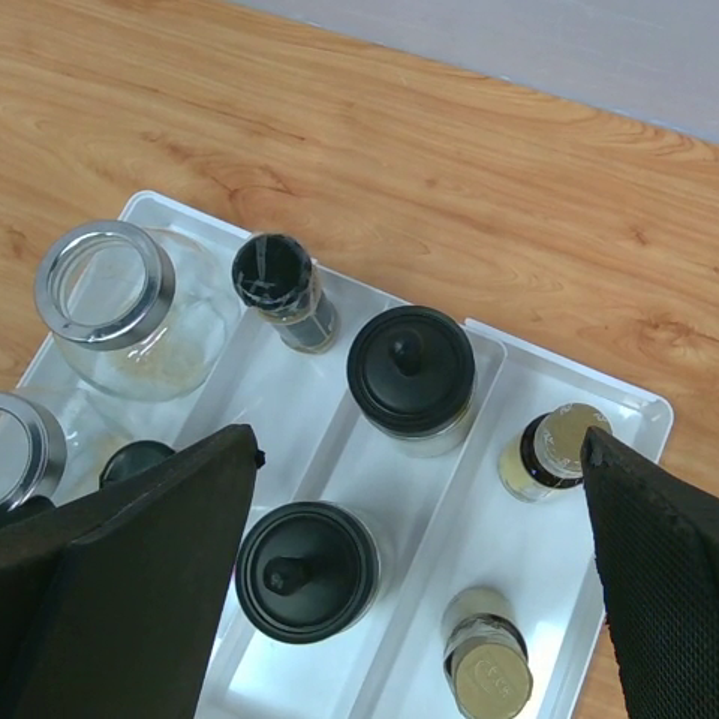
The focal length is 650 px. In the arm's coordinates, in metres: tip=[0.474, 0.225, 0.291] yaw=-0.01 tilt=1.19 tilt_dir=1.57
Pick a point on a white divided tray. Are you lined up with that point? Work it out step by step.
White divided tray: at (472, 538)
Going straight down, the gripper lands at: (439, 520)
Gap right in the image ≈ 0.021 m
Gap up in the image ≈ -0.010 m
Image right, in the arm's axes = (cos(yaw), sin(yaw)) = (cos(-0.01), sin(-0.01)) = (1.000, -0.010)
Image up, in the arm's axes = (-sin(yaw), cos(yaw)) = (0.010, 1.000)
Move = gap right × image right + gap up × image up = 0.021 × (1.000, -0.010) + (-0.010) × (0.010, 1.000) = (0.021, -0.010) m
Goal = tip + move = (0.474, 0.225) + (0.021, -0.010) = (0.495, 0.215) m
Length of the move = √(0.021² + (-0.010)²) = 0.023 m
Lined up (within 0.02 m)? 0.023 ≥ 0.02, so no
